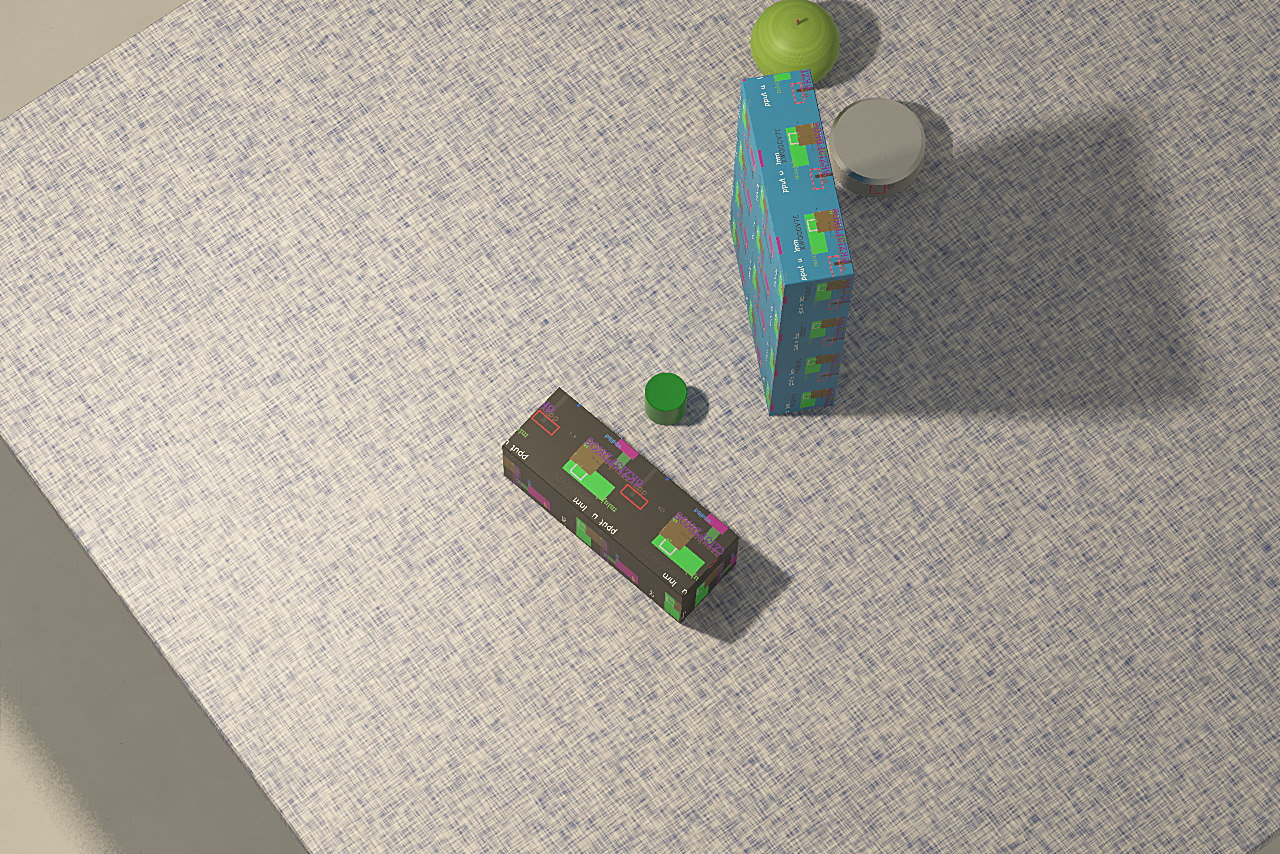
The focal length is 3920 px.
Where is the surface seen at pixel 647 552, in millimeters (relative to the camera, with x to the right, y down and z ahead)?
(6, 104, 3249)

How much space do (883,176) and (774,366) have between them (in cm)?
24.5

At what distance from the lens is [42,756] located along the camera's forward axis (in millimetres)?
3943

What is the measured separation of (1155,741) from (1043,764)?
9.7 centimetres

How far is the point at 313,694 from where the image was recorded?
327.5cm

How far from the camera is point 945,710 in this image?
327.7cm

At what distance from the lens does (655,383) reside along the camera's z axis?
10.973ft

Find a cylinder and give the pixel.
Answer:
(665, 398)

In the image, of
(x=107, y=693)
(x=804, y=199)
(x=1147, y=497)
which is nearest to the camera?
(x=804, y=199)

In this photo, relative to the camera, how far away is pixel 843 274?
3111 millimetres

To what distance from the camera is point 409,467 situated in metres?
3.350

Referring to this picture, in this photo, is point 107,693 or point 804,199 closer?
point 804,199

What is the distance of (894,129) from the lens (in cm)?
343.4

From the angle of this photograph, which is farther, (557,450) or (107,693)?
(107,693)

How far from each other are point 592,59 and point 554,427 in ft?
1.274

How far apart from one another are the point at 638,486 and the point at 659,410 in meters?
0.093

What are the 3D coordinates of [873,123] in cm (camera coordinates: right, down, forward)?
(20.5, -26.6, 343.6)

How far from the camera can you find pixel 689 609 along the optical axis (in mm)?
3292
